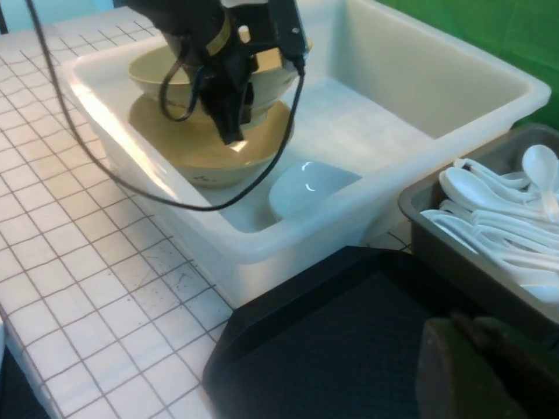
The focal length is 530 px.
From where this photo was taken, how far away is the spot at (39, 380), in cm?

The camera is 49.7 centimetres from the spot at (39, 380).

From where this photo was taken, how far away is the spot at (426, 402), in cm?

The camera is 11.6 centimetres from the spot at (426, 402).

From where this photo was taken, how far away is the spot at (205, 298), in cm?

The camera is 57.5 centimetres from the spot at (205, 298).

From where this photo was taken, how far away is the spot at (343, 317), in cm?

The camera is 55.9 centimetres from the spot at (343, 317).

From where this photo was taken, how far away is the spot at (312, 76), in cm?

The camera is 89.0 centimetres from the spot at (312, 76).

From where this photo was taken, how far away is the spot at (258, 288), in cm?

The camera is 53.6 centimetres from the spot at (258, 288).

